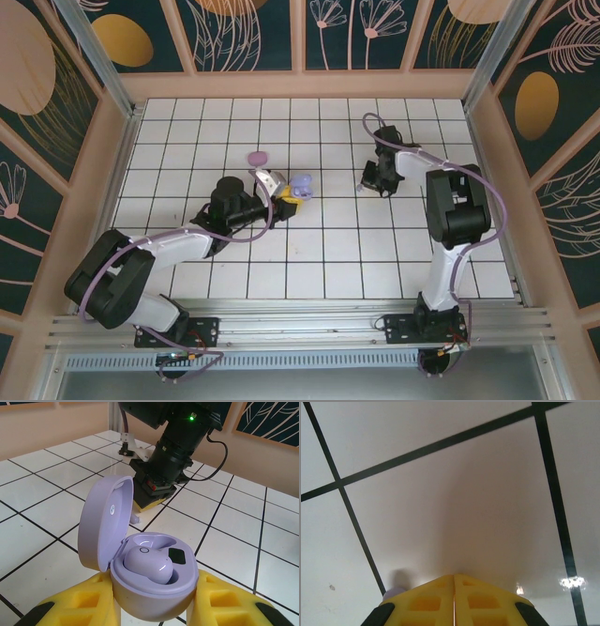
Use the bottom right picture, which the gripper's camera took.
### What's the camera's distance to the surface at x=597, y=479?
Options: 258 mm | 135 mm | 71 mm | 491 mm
71 mm

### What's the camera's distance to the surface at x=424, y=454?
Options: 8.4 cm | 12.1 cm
8.4 cm

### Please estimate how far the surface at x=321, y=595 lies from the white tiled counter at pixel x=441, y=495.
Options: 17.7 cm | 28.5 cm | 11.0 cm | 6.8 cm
11.0 cm

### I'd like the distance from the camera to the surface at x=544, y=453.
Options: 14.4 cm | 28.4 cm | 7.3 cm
7.3 cm

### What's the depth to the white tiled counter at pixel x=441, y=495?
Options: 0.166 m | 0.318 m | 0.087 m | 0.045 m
0.087 m

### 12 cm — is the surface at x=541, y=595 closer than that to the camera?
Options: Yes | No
Yes

